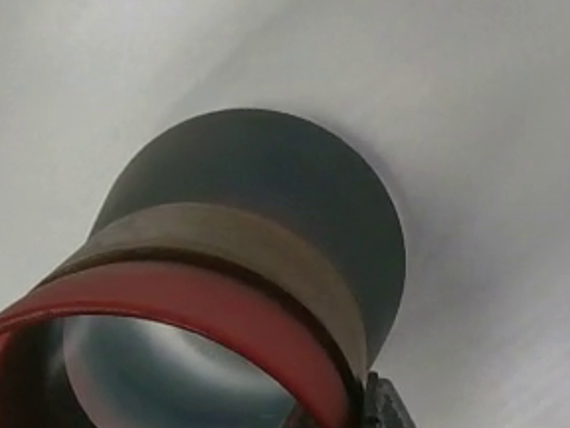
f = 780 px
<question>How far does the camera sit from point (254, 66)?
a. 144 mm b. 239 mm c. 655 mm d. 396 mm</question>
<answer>b. 239 mm</answer>
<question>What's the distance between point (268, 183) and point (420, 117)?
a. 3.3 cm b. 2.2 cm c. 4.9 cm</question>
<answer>c. 4.9 cm</answer>
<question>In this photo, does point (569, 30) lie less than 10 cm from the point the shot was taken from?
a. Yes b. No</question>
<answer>b. No</answer>
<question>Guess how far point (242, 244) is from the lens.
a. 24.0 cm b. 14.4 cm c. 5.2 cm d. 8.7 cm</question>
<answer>b. 14.4 cm</answer>
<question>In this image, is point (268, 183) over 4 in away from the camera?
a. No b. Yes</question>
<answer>b. Yes</answer>
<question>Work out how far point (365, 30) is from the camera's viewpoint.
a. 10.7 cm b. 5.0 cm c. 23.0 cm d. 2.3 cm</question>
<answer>c. 23.0 cm</answer>
